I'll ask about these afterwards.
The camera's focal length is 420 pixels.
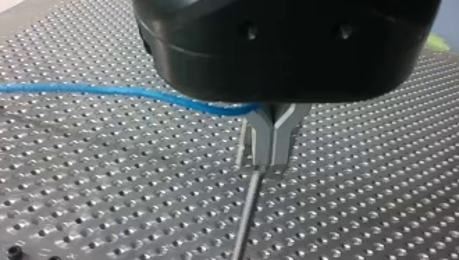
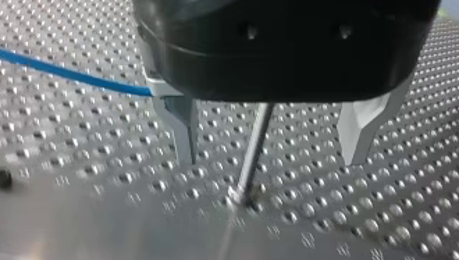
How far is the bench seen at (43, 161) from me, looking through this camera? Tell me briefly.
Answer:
Around 0.247 meters.
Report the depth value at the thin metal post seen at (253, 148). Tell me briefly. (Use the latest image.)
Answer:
0.237 meters or so.
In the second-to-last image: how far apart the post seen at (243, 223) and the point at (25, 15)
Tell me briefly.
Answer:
~0.525 meters
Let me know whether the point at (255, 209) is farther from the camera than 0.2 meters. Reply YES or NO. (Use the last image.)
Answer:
YES
